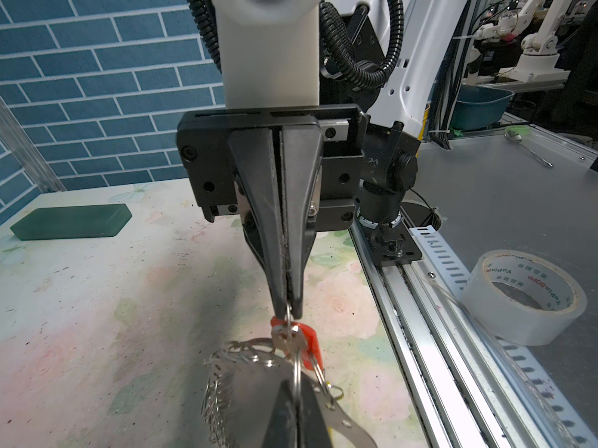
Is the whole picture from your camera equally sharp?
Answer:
No, the area at the bottom centre is blurrier than most of the scene.
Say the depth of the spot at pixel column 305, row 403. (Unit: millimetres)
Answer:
74
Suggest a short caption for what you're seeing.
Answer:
Robot gripper over a stained work surface
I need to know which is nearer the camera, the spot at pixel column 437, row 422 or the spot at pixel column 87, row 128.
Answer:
spot at pixel column 437, row 422
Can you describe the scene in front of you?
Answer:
A dark two-fingered gripper points down over a pale work surface with faint coloured stains, with a blurry metallic item and something red below its tips. A dark green block lies to the left in front of a blue brick-patterned wall, and metal rails run along the right side. Beyond the rails, a roll of clear tape and a spoon lie on a grey surface, with white robotic equipment in the background.
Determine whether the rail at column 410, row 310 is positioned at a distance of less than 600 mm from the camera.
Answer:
yes
